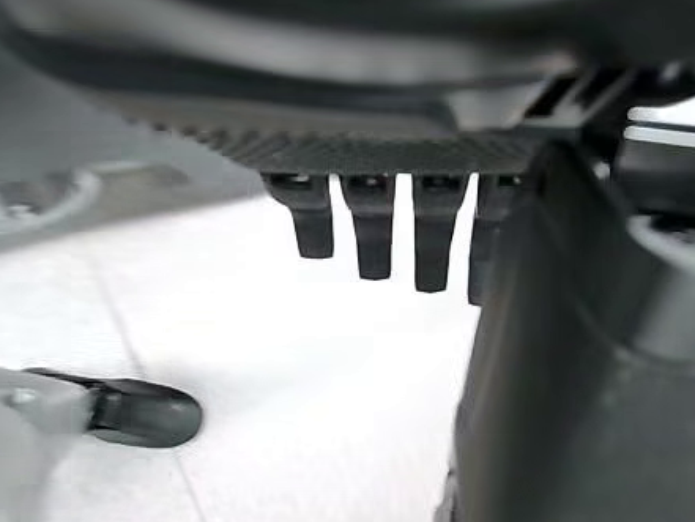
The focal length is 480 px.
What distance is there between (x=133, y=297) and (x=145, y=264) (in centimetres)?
4.1

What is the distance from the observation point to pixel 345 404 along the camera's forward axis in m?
0.604

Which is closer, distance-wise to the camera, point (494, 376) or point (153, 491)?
point (494, 376)

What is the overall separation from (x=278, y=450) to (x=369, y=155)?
53.6 centimetres

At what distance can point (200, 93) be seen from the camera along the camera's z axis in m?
0.067

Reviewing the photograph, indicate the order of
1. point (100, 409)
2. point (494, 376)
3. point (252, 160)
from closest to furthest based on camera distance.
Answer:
point (494, 376) → point (252, 160) → point (100, 409)

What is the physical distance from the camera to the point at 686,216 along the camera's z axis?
55mm

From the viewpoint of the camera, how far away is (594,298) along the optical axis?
0.168 feet

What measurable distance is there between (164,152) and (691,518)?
0.434m

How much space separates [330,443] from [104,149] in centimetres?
39.8

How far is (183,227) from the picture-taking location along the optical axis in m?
0.604

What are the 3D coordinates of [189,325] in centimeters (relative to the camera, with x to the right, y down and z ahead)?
(-18.3, 7.7, 57.5)

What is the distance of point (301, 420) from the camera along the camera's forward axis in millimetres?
580

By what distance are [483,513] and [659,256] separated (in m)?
0.045

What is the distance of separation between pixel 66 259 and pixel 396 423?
16.97 inches

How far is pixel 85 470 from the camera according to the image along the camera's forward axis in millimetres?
498

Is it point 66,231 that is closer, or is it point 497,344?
point 497,344

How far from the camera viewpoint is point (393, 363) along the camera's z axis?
0.643 metres

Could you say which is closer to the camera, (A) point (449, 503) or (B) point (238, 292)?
(A) point (449, 503)

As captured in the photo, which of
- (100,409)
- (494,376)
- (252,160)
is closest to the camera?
(494,376)

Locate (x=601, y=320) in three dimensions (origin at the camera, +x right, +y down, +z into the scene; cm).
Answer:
(2.9, 0.7, 5.0)

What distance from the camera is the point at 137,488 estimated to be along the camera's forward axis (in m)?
0.508

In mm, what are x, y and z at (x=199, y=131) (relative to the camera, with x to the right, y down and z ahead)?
(-23, -20, 80)
